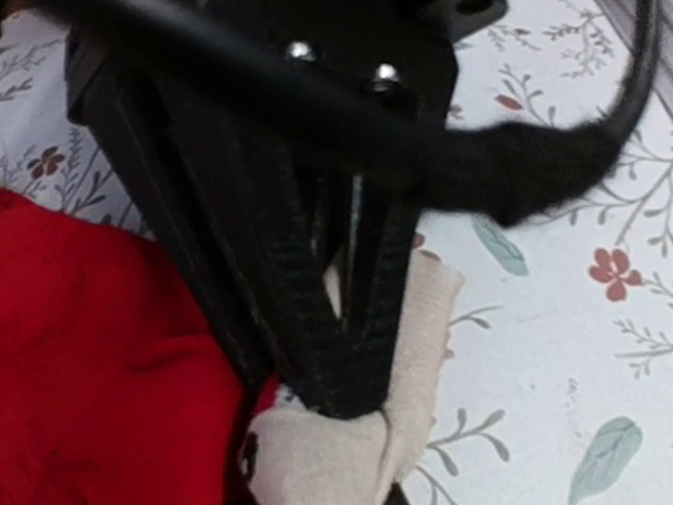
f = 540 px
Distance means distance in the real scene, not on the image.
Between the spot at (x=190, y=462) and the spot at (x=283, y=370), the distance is 24 millimeters.
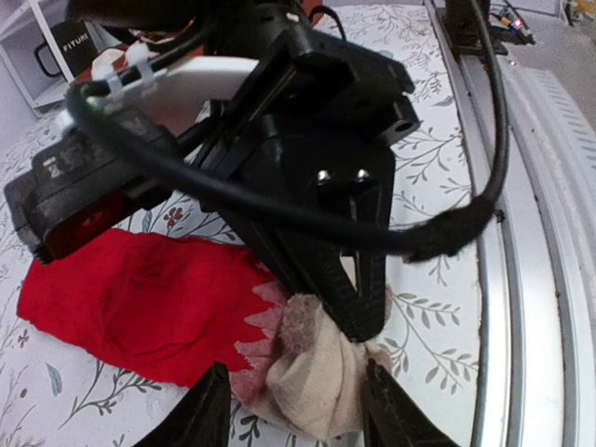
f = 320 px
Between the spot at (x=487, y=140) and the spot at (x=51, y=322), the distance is 315 millimeters.
